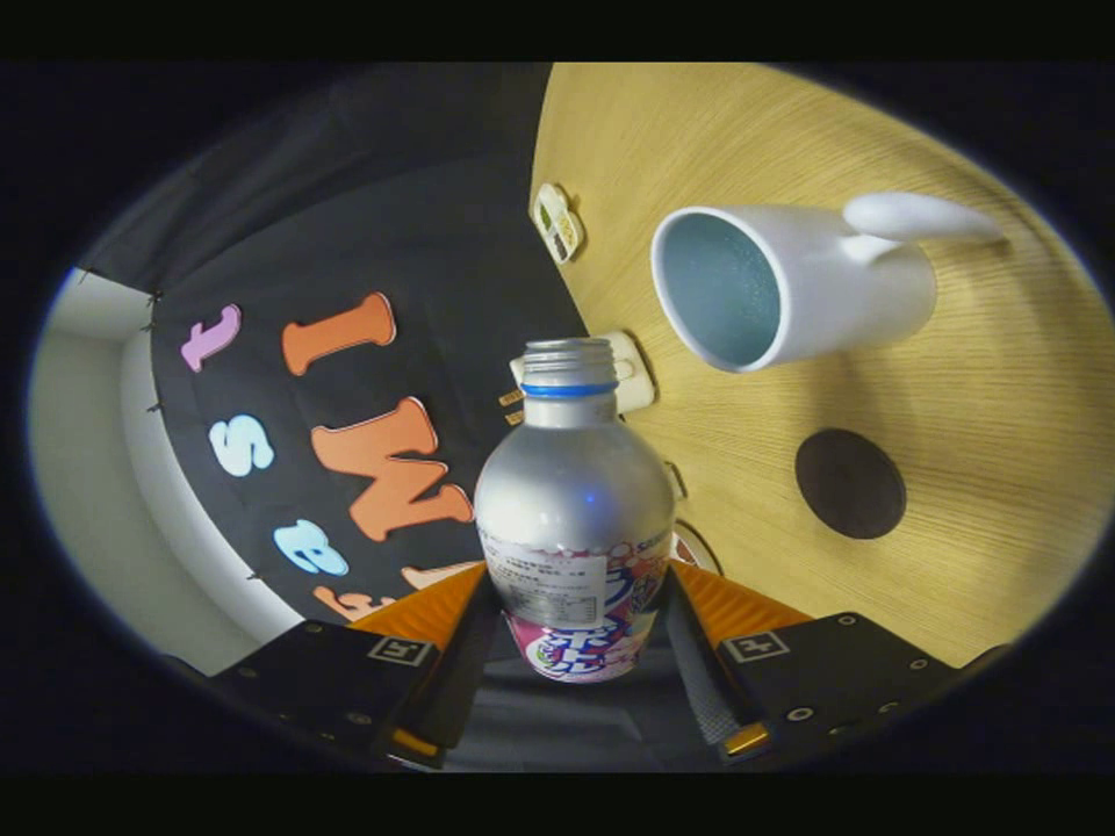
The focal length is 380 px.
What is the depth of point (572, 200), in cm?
36.1
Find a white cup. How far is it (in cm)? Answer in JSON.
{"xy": [792, 282], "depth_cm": 8.8}
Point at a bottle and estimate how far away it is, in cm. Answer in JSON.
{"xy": [575, 503], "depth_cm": 9.2}
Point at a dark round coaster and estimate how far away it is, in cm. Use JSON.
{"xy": [849, 480], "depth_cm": 18.7}
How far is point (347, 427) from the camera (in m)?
0.73
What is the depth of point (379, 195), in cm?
56.3
